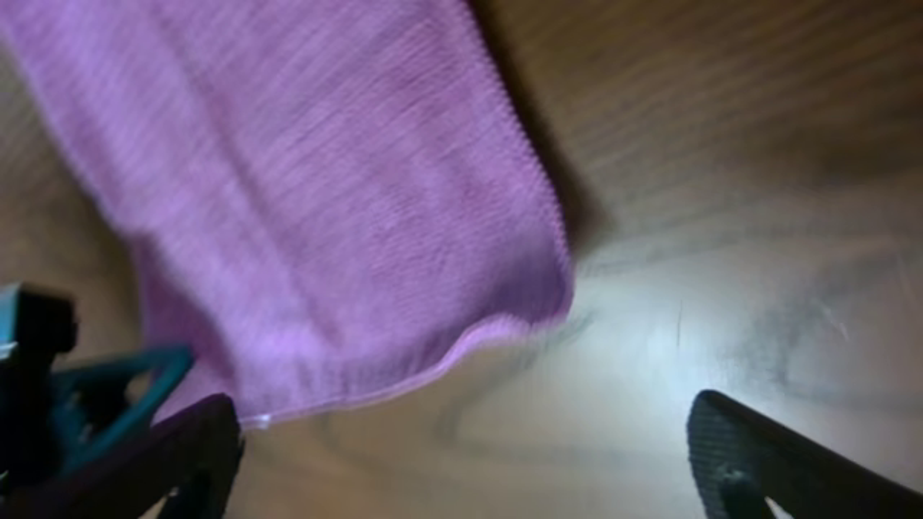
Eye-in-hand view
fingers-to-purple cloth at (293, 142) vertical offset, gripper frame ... 3.2 centimetres up
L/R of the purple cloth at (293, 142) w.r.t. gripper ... Left
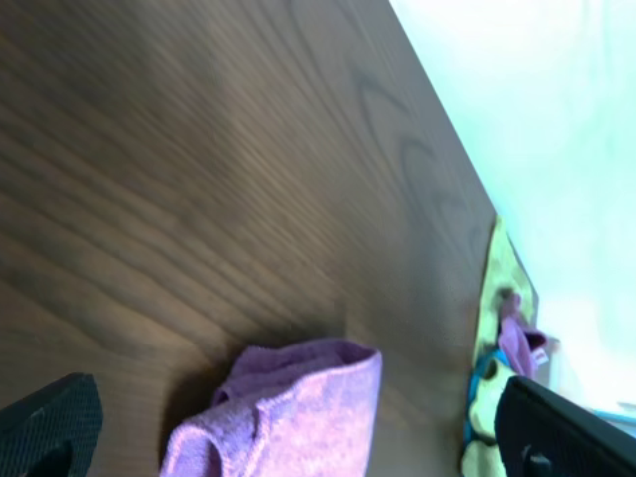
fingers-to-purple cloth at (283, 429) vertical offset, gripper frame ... 11.1 centimetres down
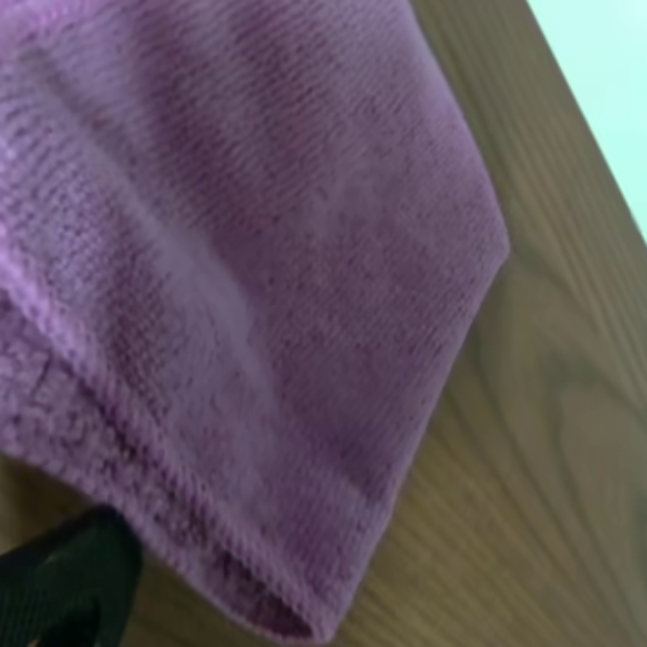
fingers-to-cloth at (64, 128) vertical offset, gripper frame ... 6.1 centimetres up
